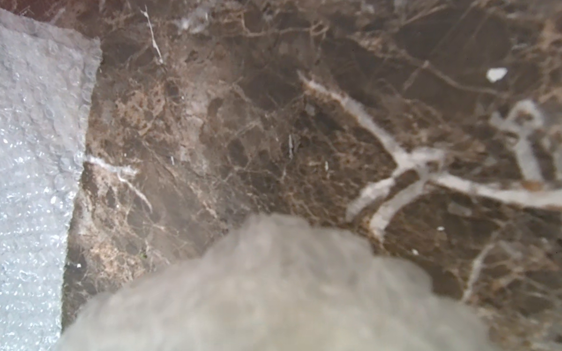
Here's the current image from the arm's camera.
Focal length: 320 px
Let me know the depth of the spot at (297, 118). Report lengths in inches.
4
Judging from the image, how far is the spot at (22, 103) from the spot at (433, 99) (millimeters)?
209
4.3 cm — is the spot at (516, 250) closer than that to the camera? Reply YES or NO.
NO
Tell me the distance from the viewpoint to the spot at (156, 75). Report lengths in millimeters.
136
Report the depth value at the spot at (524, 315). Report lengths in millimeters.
92
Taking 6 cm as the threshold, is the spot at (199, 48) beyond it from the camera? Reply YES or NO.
YES
